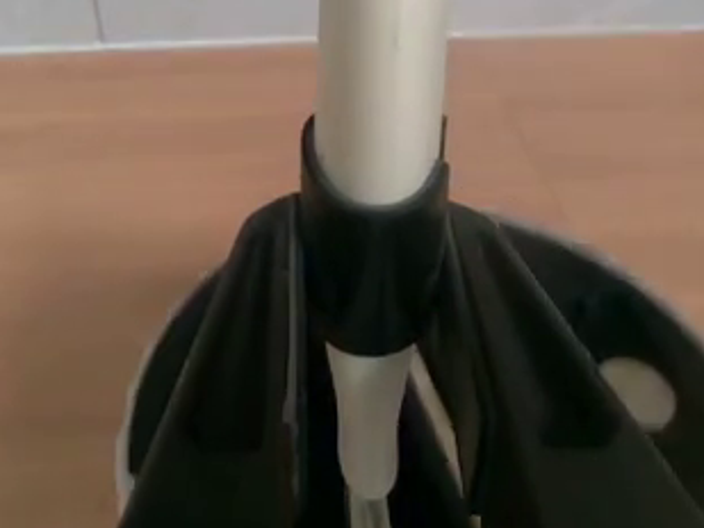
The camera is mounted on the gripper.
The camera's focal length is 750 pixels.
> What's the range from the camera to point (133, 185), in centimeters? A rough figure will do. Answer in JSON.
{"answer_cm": 51}
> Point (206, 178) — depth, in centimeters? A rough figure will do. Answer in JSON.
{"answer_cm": 52}
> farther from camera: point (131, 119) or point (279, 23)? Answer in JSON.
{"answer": "point (279, 23)"}
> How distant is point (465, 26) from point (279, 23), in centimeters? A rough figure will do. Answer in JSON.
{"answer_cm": 17}
